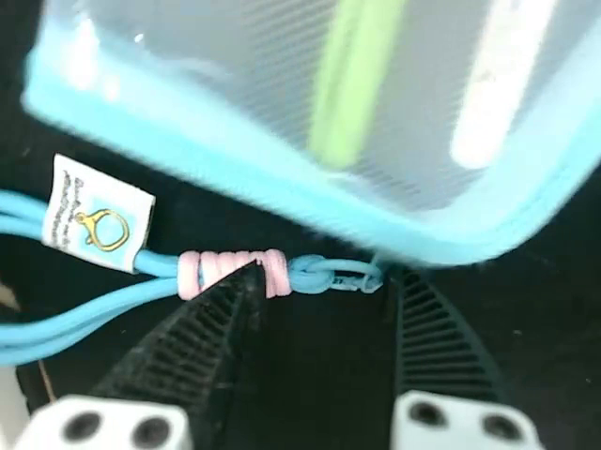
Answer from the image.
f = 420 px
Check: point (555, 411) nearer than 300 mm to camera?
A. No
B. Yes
B.
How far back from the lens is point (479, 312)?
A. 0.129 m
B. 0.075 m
A.
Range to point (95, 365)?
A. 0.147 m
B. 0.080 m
A.
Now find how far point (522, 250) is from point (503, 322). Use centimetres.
2.4 cm
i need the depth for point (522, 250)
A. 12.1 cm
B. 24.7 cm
A.
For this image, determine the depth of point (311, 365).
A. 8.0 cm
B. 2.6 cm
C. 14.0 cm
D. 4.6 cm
C.
